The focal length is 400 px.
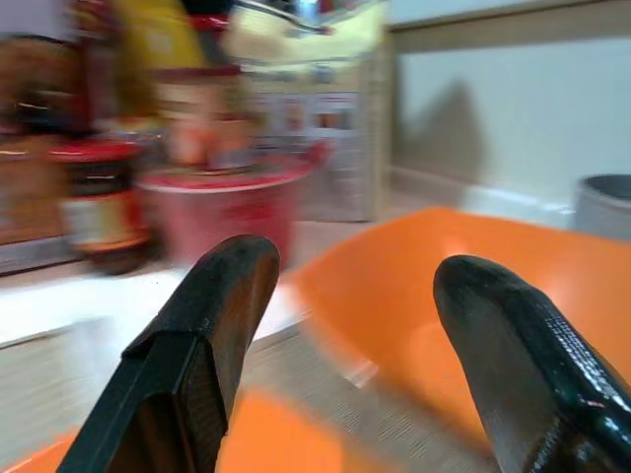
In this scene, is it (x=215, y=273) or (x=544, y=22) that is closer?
(x=215, y=273)

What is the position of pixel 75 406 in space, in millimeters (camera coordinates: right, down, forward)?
(-126, 87, 206)

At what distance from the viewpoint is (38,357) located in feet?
0.800

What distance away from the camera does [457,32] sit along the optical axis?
16.80 inches

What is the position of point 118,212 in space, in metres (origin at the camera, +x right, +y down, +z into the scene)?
(-0.169, -0.023, 0.335)

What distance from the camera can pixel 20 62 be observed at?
30.7cm

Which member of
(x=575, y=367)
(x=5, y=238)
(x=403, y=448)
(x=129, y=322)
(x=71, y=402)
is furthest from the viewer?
(x=5, y=238)

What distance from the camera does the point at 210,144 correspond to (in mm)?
312

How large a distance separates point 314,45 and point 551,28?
0.716ft

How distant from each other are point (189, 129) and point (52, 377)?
19.4 centimetres

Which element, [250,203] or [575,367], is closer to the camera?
[575,367]

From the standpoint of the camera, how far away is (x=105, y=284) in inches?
13.18

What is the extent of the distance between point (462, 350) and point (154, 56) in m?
0.401

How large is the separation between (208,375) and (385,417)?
149 millimetres

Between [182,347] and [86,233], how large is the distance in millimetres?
326

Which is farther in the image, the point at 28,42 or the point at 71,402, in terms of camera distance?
the point at 28,42

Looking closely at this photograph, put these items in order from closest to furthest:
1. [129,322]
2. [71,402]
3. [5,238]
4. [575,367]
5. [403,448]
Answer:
[575,367]
[403,448]
[71,402]
[129,322]
[5,238]

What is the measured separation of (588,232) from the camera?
0.840 feet

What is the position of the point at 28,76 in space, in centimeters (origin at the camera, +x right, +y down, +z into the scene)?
(-23.1, -13.0, 31.3)

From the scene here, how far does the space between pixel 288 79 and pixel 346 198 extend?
137 millimetres

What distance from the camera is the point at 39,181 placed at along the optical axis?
1.106ft

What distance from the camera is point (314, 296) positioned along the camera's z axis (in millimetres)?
187

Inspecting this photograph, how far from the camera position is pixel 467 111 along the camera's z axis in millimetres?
444
